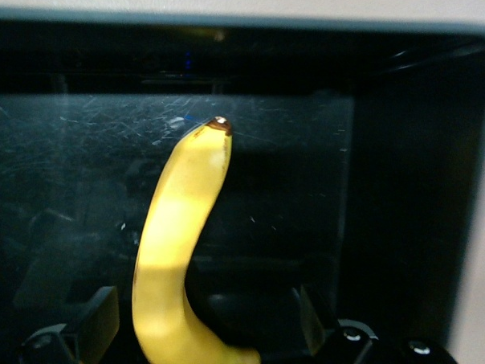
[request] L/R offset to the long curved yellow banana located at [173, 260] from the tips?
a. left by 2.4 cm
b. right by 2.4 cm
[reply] a
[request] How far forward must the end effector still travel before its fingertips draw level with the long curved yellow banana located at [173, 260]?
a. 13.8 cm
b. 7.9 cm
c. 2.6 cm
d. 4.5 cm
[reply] c
